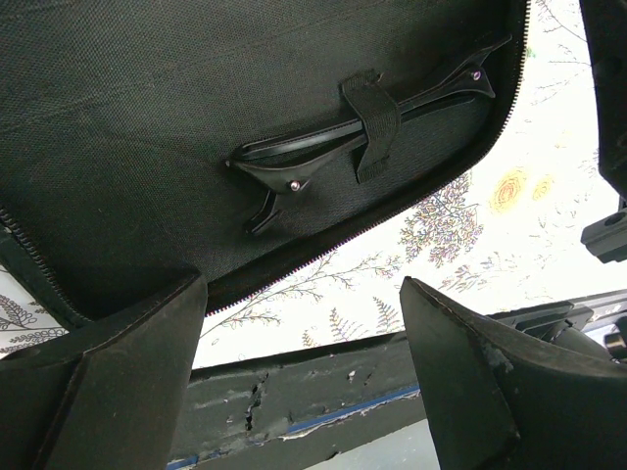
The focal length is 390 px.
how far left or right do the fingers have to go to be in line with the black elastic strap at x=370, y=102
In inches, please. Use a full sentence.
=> I need to move sideways to line up with the black elastic strap at x=370, y=102, and the move is 1.0 inches to the right.
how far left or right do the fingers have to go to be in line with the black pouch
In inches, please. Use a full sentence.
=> I need to move sideways to line up with the black pouch, and the move is 1.1 inches to the left.
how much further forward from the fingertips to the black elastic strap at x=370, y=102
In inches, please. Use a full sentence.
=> The axial distance from the jaws to the black elastic strap at x=370, y=102 is 2.0 inches.
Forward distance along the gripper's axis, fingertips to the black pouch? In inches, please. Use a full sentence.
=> Counting only the direction the gripper points, the black pouch is ahead of the jaw tips by 1.1 inches.
